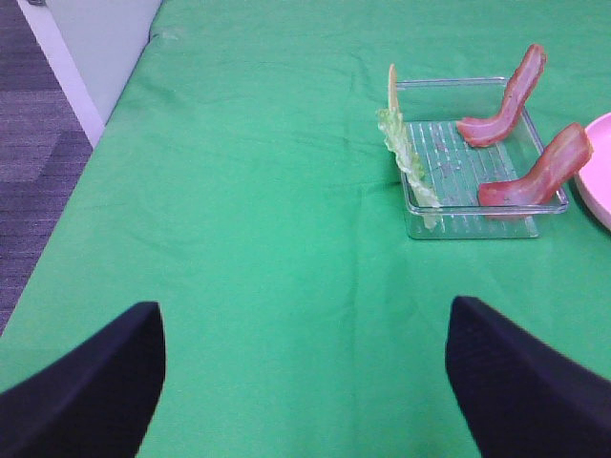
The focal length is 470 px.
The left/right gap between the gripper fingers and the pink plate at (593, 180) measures 28.3 cm to the right.
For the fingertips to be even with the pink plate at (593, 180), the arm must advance 33.1 cm.
